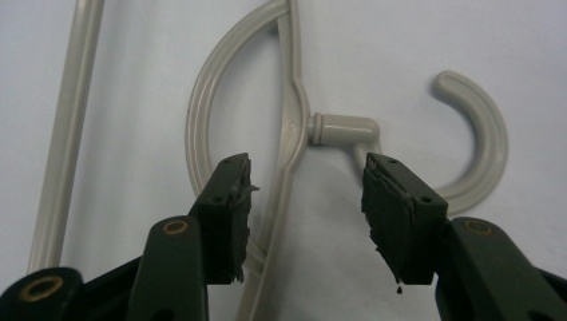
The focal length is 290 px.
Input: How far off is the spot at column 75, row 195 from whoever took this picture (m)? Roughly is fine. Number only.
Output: 0.14
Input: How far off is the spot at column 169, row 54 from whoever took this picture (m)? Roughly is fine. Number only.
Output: 0.15
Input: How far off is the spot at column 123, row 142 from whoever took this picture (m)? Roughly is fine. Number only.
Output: 0.14
